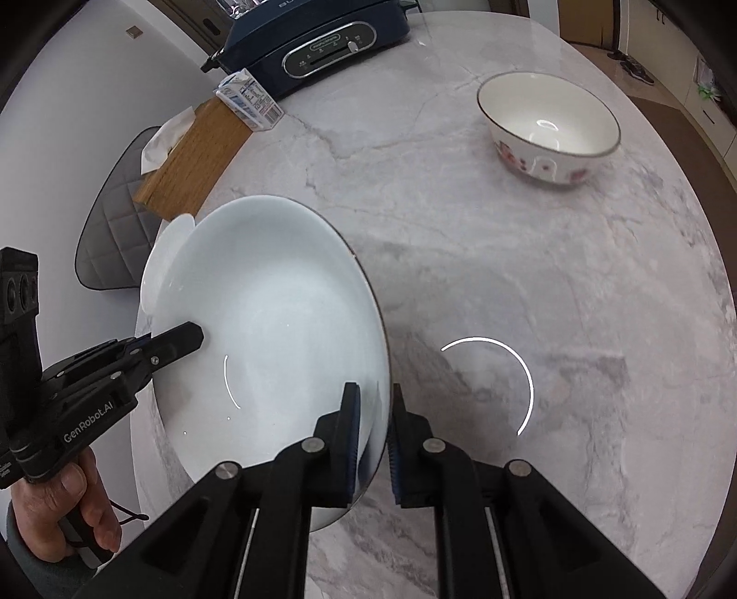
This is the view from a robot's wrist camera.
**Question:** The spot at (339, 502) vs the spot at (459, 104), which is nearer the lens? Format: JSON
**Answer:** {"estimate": "spot at (339, 502)"}

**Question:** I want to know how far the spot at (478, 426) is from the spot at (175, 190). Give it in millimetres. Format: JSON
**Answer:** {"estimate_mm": 461}

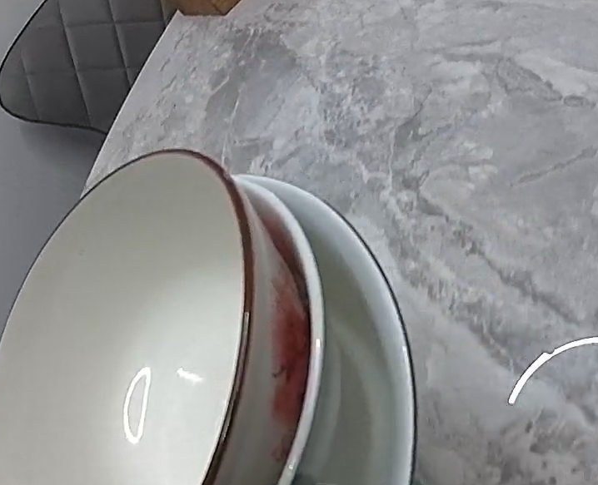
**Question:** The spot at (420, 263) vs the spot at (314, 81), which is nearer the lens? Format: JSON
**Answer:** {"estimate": "spot at (420, 263)"}

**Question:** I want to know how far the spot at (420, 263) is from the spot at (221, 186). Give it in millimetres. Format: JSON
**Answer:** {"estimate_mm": 171}

